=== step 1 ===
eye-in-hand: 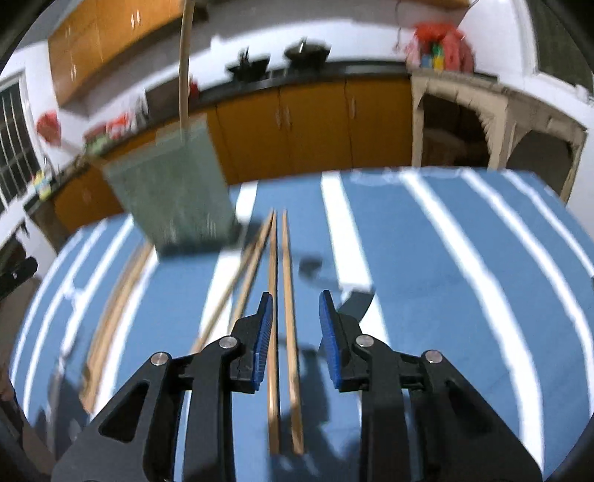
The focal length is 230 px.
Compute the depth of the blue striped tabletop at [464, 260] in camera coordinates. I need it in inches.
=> 7.8
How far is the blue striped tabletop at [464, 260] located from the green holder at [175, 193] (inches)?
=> 12.3
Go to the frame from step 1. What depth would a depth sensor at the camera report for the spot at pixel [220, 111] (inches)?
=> 45.1
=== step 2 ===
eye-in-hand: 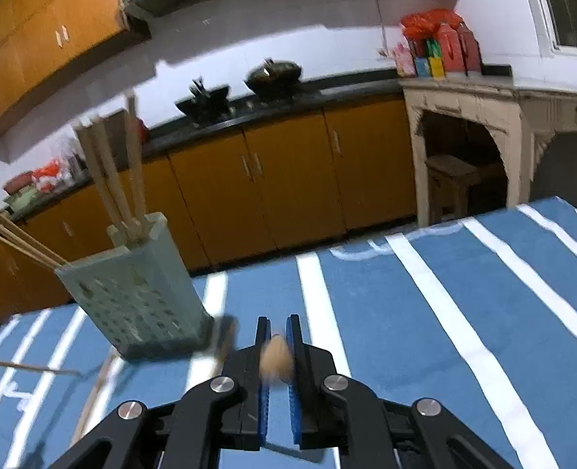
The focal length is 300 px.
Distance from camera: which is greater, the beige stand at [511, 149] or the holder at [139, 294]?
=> beige stand
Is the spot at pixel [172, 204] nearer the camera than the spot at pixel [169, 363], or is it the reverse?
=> spot at pixel [169, 363]
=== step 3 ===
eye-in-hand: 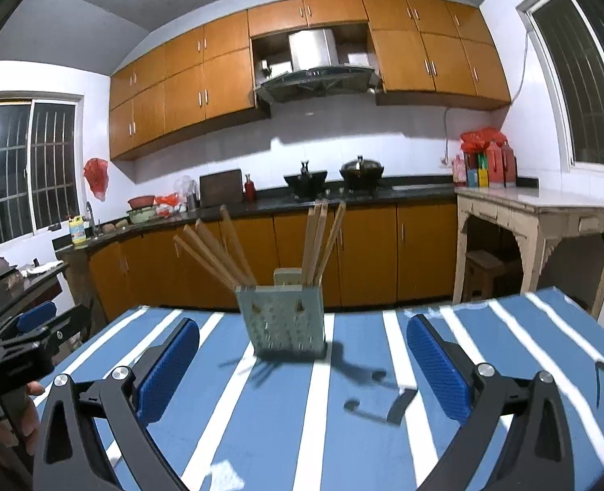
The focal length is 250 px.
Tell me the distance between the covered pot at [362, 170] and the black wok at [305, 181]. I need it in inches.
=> 15.1
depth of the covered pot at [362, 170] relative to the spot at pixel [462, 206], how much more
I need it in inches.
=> 12.7
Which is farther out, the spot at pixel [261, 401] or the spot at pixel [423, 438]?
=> spot at pixel [261, 401]
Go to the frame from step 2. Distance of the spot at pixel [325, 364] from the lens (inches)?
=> 3.5
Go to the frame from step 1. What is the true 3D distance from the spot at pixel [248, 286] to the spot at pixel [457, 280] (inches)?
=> 8.3
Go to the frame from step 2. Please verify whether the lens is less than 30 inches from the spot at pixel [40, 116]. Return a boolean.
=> false
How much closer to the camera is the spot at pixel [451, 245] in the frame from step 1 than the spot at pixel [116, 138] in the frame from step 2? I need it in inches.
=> 58.9
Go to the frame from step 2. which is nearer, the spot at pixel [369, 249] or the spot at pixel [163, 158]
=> spot at pixel [369, 249]
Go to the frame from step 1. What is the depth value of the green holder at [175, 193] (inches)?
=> 8.2
